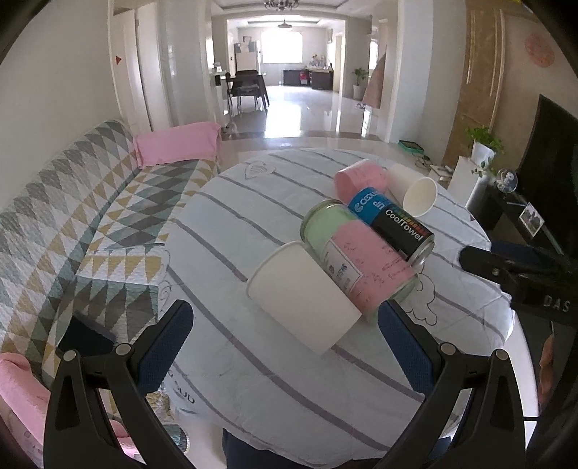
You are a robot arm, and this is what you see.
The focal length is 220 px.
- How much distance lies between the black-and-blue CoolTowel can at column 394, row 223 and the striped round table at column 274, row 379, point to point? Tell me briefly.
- I'd say 20.3 centimetres.
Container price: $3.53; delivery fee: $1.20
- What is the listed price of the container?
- It is $3.53.
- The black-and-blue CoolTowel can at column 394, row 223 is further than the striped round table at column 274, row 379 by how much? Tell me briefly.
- Close to 6.9 centimetres.
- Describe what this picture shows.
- A black gripper reaches over a round table holding several cylindrical containers in white, pink, green, blue and black, with a patterned sofa to the left and a bright dining area in the background.
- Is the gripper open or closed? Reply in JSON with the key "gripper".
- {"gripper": "open"}
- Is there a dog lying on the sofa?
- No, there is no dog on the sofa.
